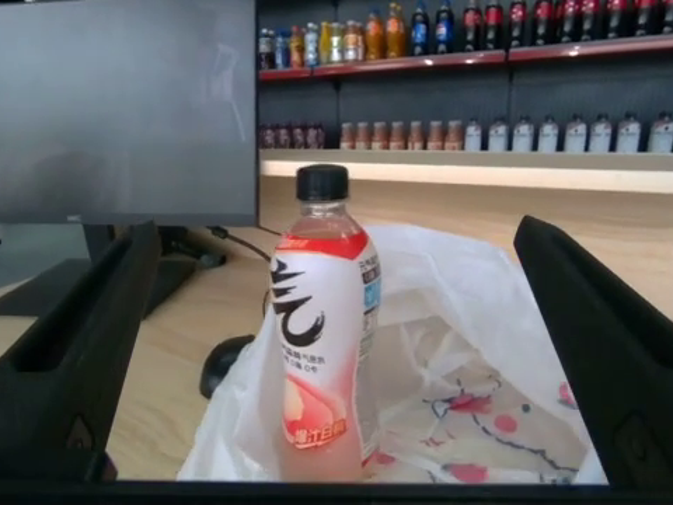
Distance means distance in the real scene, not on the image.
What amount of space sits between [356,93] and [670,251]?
1636 mm

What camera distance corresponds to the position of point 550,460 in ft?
1.092

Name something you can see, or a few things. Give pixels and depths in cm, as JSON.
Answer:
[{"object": "bottle", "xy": [321, 330], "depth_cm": 26.4}, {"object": "bag", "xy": [477, 349], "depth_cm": 40.3}]

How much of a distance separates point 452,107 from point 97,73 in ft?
5.140

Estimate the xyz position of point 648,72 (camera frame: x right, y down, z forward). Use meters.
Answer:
(1.066, -0.619, 1.626)

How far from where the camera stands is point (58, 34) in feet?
1.795

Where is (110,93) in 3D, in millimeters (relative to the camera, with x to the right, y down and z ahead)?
(-297, -209, 581)

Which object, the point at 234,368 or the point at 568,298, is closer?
the point at 568,298

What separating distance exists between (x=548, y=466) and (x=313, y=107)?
6.262 feet

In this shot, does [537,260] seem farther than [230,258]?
No

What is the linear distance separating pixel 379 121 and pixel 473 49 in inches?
19.15

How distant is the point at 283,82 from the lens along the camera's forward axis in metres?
2.028

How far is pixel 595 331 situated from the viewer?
9.1 cm

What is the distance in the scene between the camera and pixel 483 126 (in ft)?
6.165

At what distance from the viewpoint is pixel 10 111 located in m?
0.601

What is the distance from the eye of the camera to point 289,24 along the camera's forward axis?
6.262ft

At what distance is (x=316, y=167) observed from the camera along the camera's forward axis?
0.868 ft

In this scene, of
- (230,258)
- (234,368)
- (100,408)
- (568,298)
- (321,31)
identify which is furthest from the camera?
(321,31)
